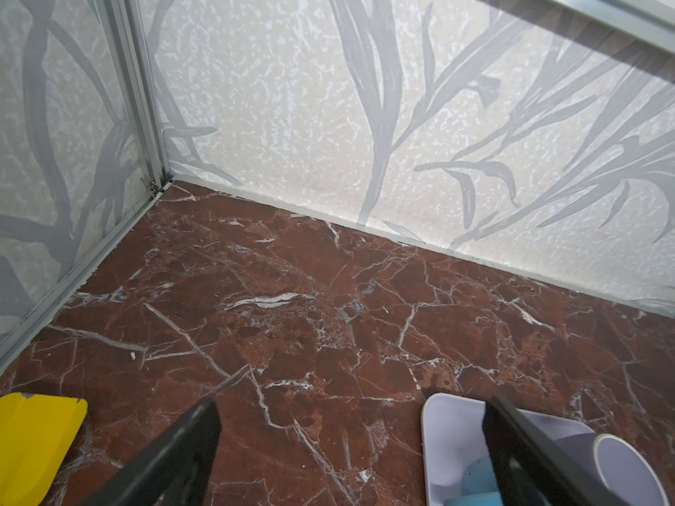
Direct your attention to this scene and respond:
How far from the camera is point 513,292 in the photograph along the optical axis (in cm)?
53.7

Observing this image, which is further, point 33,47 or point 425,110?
point 425,110

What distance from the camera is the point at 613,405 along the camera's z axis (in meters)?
0.425

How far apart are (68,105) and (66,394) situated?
12.34 inches

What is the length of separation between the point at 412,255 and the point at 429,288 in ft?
0.238

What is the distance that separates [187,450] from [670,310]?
1.024 m

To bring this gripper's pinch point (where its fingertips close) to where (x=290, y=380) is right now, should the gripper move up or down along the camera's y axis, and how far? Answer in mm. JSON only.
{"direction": "down", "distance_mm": 93}

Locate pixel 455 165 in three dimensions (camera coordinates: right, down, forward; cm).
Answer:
(20.8, -14.2, 48.4)

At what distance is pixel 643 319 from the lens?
57.9cm

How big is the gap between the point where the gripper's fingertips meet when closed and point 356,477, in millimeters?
266

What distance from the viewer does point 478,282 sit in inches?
20.98

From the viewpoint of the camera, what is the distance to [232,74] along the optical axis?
429mm

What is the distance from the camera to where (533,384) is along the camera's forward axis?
0.418 meters

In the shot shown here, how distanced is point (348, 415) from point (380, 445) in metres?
0.046

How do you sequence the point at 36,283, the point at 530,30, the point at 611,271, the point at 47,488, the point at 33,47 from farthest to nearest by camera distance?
the point at 611,271, the point at 36,283, the point at 530,30, the point at 33,47, the point at 47,488

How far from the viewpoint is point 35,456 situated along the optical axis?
0.246 meters

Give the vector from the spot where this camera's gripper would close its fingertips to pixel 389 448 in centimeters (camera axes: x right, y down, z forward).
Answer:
(5.6, 15.8, 22.9)

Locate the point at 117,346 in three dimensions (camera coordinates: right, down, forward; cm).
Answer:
(-24.3, 9.7, 33.0)

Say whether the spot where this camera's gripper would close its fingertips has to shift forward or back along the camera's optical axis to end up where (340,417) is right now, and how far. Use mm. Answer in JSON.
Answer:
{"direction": "forward", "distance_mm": 237}

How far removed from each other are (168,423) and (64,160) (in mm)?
334

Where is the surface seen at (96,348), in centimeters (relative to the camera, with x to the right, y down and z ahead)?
(-26.2, 9.7, 32.4)

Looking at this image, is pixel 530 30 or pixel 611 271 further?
pixel 611 271

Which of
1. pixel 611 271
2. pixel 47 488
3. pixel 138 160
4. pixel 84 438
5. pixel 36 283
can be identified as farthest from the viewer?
pixel 611 271

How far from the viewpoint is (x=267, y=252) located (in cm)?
46.2

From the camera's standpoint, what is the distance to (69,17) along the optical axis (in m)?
0.338

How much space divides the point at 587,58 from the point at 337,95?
34.3cm
